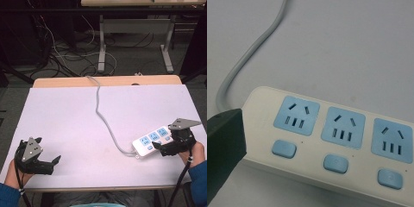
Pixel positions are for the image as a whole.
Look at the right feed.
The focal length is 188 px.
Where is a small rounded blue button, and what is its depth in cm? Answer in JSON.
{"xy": [335, 163], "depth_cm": 14.5}
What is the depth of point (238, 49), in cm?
25.3
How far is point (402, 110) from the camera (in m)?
0.213
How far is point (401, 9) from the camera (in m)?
0.330
